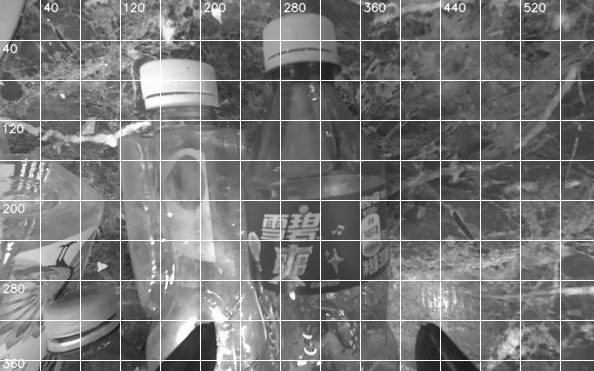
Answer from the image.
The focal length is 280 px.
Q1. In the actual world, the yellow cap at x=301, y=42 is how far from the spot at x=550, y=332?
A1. ~181 millimetres

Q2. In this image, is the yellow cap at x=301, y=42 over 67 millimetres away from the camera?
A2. yes

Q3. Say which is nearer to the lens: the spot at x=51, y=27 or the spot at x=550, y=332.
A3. That would be the spot at x=550, y=332.

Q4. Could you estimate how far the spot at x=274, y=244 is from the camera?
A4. Maybe 100 millimetres.

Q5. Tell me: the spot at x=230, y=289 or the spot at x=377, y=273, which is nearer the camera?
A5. The spot at x=377, y=273 is the nearer one.

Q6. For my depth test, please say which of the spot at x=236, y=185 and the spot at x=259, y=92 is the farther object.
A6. The spot at x=259, y=92 is more distant.

